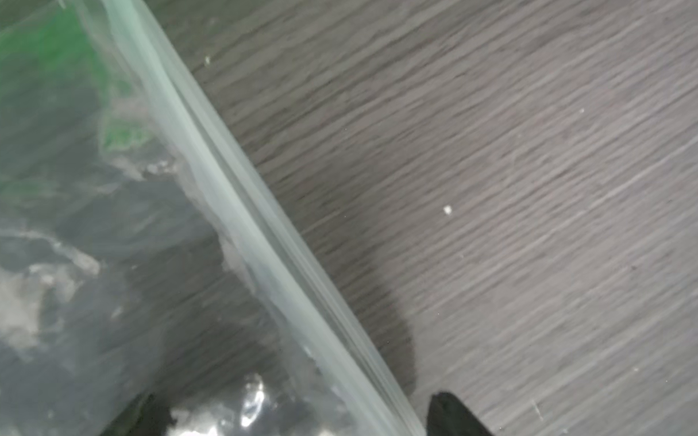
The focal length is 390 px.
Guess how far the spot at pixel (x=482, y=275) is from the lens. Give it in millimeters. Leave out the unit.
111

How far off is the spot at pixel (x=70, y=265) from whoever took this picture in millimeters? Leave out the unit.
80

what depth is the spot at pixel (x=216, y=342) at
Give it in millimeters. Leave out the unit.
92

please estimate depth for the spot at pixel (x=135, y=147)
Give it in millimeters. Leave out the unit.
81

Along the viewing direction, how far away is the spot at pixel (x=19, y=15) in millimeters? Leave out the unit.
70

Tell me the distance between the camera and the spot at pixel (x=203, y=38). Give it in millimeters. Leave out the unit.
82

